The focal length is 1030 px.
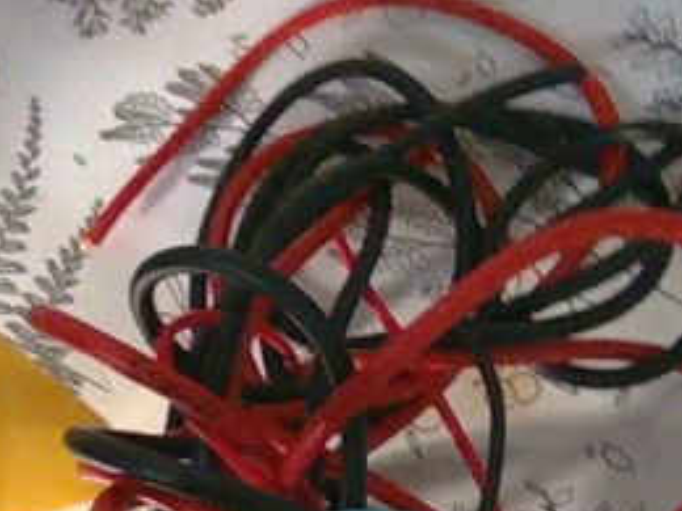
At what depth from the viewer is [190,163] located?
0.195 meters

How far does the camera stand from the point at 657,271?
0.157 meters

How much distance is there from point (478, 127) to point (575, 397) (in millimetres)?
45

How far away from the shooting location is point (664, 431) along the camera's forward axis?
16.0 centimetres

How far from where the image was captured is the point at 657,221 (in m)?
0.130

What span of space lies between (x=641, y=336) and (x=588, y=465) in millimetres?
21

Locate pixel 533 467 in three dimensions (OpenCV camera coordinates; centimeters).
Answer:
(3.0, 3.4, 16.5)

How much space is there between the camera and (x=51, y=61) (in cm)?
21.1

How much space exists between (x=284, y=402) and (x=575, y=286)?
4.5cm

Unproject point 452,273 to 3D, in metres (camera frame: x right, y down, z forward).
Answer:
(0.017, 0.003, 0.165)

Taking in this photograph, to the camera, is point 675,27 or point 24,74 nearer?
point 675,27

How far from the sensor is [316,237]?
0.545ft

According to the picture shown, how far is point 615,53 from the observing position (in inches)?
6.82

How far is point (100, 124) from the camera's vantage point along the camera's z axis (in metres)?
0.204

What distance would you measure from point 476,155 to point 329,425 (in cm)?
6.3

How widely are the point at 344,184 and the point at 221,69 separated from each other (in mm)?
53

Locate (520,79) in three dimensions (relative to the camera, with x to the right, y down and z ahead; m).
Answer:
(0.028, -0.027, 0.171)

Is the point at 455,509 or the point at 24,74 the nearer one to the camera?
the point at 455,509

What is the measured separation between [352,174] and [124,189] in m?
0.060

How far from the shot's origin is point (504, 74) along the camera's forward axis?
0.179 meters
